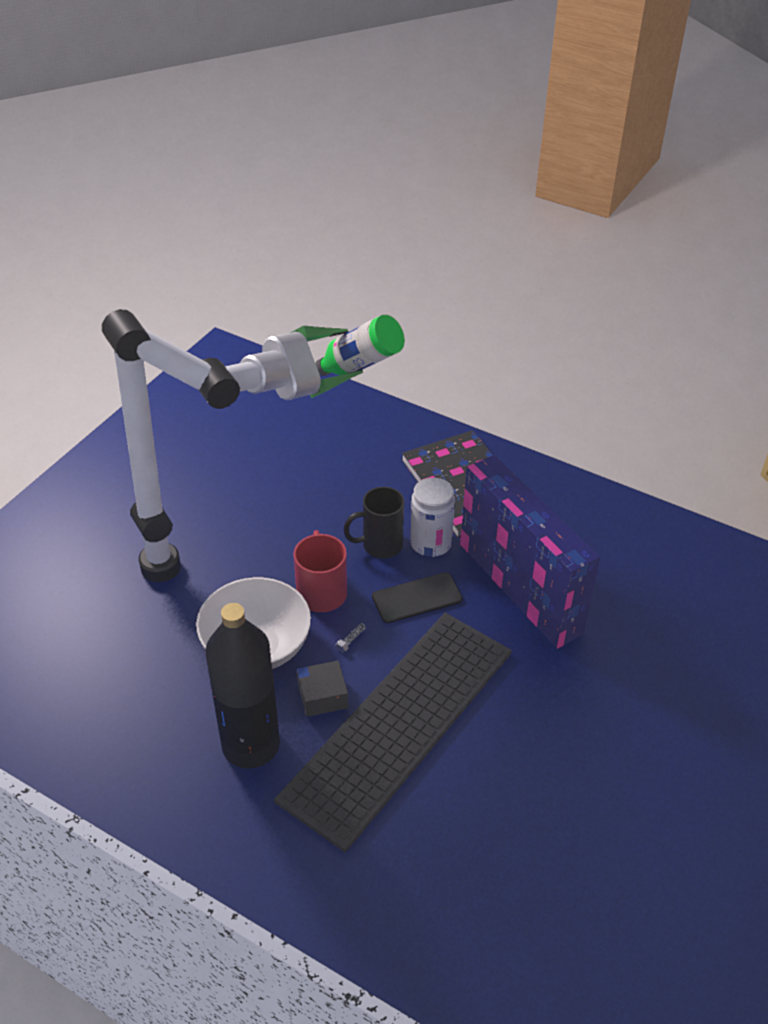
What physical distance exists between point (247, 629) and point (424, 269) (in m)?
2.413

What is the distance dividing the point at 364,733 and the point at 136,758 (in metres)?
0.342

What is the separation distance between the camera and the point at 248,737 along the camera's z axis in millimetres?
1609

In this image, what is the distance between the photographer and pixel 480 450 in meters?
2.134

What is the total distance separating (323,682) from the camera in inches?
68.04

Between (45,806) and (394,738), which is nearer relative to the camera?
(45,806)

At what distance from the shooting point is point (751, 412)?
319.8 cm

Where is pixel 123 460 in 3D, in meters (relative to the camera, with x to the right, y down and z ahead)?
(-0.493, -0.098, 2.133)

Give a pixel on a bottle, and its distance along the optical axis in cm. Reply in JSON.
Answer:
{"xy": [363, 346], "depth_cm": 179.9}

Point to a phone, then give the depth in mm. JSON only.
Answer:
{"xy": [416, 597], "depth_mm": 1891}

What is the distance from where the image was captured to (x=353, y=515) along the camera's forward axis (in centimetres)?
190.8

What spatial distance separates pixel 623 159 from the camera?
3.809 metres

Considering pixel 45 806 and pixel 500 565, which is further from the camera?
pixel 500 565

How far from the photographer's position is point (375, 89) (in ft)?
15.102

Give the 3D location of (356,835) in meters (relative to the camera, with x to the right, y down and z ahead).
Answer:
(-0.039, 0.454, 1.579)

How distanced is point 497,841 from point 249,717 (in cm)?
39.1

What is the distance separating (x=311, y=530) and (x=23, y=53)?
330.4 centimetres

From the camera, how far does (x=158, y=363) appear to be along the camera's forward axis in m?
1.601

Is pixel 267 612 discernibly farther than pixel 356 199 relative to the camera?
No
